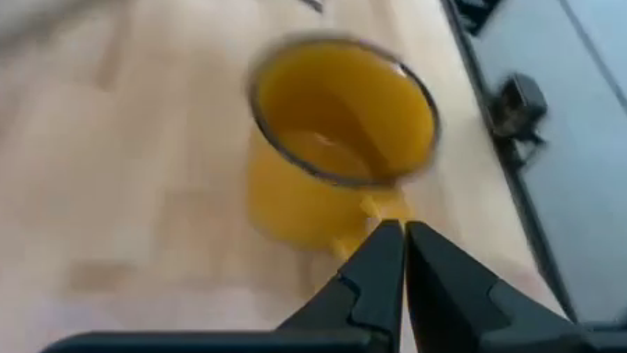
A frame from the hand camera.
Let me check the distance from the spot at <158, 218> to the spot at <592, 339>. (in centimeters) Roughly is fine. about 31 cm
What distance separates the spot at <375, 106> from the camera? (in centimeters) Roughly is fine. about 30 cm
What's the depth of the spot at <251, 208> in this frame? (in centimeters) Roughly is fine. about 32 cm
Estimate depth: the spot at <265, 27>. (in centimeters) Roughly is fine. about 47 cm
